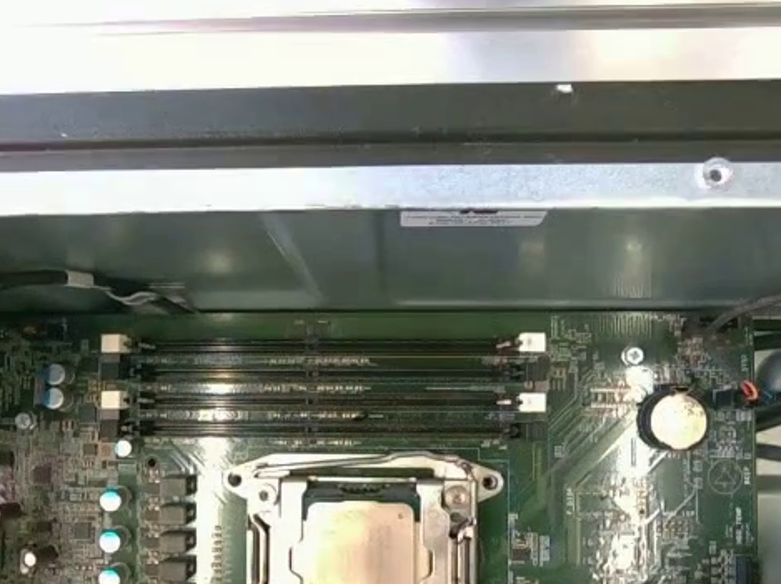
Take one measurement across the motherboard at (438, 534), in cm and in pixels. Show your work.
True size: about 27.9 cm
Endpoints: (2, 547), (755, 526)
Size in pixels = sqrt((755 - 2)^2 + (547 - 526)^2) = 753 px
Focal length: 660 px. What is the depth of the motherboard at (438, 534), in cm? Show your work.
Depth = focal length * true size / size in pixels = 660 * 27.9 / 753 = 24.5 cm
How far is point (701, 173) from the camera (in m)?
0.096
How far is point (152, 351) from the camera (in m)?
0.247
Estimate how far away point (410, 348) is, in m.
0.244
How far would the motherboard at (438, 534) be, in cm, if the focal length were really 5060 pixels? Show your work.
Depth = focal length * true size / size in pixels = 5060 * 27.9 / 753 = 187.5 cm
